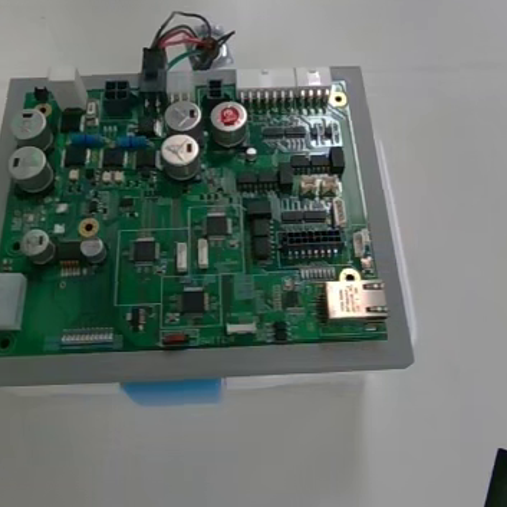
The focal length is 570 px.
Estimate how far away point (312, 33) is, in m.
0.523
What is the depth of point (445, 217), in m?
0.430
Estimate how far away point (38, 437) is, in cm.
35.5
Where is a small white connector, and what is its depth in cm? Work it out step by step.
Pixel: (7, 296)
Edge pixels: (2, 328), (11, 273)
Apparent span = √((11 - 2)² + (328 - 273)²) = 56 px
True span ≈ 2.4 cm
Depth = focal length × true span / apparent span = 570 × 2.4 / 56 = 24.4 cm
